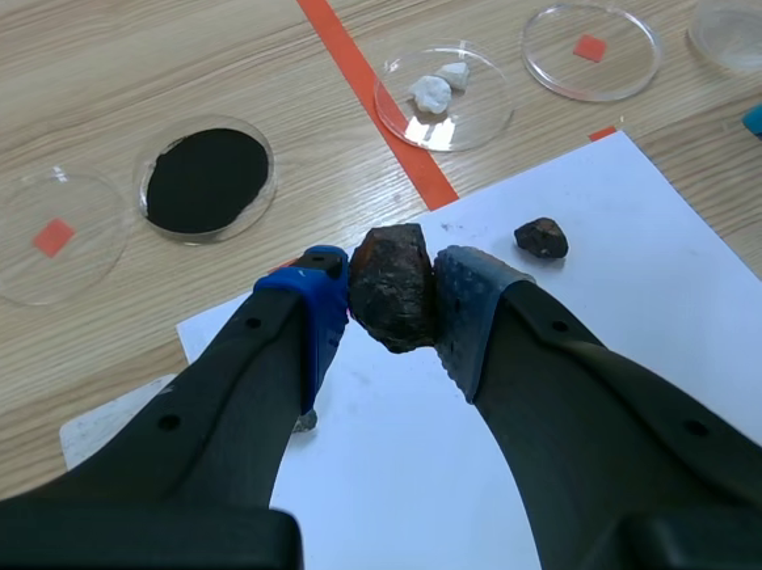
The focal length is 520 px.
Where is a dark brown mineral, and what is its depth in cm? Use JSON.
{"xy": [394, 269], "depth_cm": 13.3}
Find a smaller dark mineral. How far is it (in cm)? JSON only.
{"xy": [539, 236], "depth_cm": 27.5}
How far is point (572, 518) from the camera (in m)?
0.089
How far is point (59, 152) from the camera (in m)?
0.339
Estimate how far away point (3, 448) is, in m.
0.258
